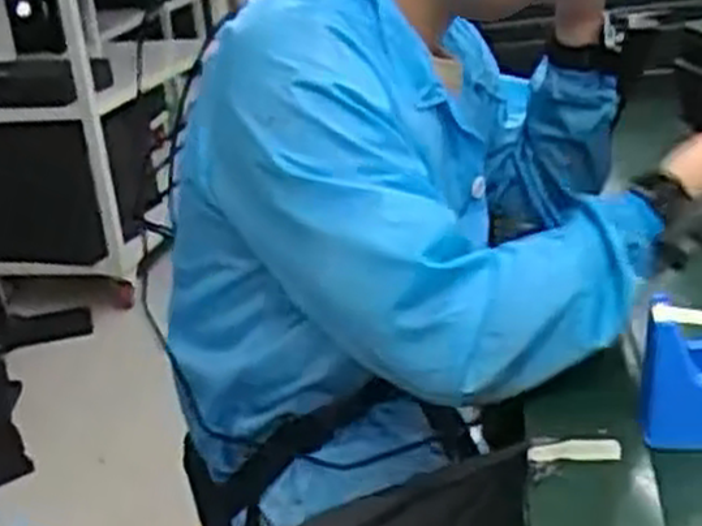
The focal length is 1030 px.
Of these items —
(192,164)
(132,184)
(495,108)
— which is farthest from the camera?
(132,184)

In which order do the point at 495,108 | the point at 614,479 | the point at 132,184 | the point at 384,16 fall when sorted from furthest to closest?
the point at 132,184, the point at 495,108, the point at 384,16, the point at 614,479

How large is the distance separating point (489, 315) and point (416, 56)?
0.246 meters

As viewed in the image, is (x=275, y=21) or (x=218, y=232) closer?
(x=275, y=21)

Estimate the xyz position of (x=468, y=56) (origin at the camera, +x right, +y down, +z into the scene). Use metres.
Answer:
(0.117, -0.206, 1.028)

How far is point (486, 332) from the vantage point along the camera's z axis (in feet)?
2.462

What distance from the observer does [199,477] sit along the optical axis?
101.9 centimetres

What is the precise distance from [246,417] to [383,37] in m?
0.358

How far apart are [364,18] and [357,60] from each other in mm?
65

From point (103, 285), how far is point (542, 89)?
2091mm

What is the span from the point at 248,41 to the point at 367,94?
11.3cm

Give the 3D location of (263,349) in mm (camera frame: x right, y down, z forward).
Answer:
(-75, 75, 888)

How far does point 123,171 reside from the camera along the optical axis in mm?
2828

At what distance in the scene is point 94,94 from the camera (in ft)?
9.426

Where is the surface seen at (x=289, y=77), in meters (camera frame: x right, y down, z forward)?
(-0.045, -0.138, 0.769)

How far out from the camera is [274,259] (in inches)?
32.64

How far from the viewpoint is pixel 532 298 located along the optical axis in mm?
764

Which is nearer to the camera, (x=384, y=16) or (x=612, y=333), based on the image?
(x=612, y=333)

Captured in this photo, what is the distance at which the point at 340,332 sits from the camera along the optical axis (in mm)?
818

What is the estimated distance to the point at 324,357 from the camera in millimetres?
852

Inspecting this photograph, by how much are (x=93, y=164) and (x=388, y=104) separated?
7.172 feet

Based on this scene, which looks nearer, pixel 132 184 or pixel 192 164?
pixel 192 164

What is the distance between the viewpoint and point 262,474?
0.951 m
